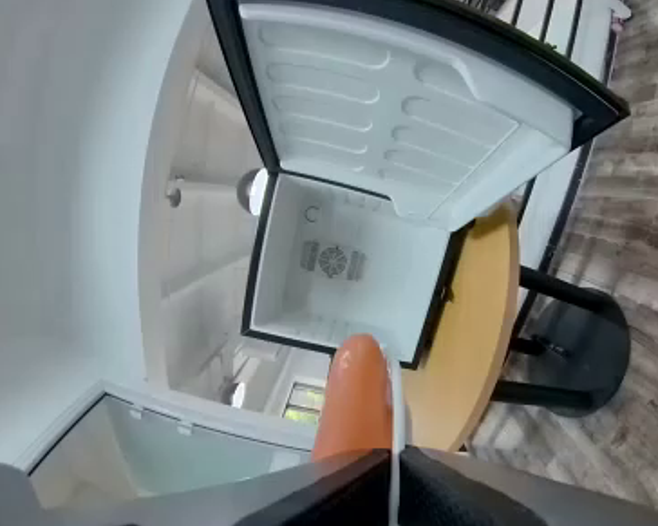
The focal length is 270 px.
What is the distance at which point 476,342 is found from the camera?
17.07 inches

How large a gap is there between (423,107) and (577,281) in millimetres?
1144

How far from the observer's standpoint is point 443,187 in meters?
0.478

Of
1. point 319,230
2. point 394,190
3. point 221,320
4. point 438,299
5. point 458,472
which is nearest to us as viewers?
point 458,472

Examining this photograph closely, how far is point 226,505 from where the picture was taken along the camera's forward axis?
2.14 inches

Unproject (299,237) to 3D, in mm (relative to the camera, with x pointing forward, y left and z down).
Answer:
(852, 90, -77)

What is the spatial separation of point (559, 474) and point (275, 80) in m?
1.443

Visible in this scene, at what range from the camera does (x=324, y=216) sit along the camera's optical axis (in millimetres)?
838

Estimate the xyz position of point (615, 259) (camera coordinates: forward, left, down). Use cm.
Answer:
(70.4, -109.4, -7.1)

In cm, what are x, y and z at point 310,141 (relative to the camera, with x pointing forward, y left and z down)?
(47.8, 3.8, -21.0)

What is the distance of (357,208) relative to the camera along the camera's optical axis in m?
0.827

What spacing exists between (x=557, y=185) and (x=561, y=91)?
133.9 cm

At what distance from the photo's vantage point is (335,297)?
857 millimetres

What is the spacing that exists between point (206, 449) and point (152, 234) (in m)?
1.332

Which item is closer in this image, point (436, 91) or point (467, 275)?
point (436, 91)

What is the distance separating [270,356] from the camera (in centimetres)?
458.2

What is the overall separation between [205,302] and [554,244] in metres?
4.623

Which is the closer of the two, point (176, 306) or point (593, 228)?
point (593, 228)

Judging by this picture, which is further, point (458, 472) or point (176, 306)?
point (176, 306)

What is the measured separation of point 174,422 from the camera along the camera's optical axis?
4.655 feet

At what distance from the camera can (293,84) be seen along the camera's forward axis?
13.82 inches

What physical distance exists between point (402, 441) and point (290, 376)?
4847 mm

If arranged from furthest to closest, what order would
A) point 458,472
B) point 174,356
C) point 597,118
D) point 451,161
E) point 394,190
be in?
point 174,356 → point 394,190 → point 451,161 → point 597,118 → point 458,472
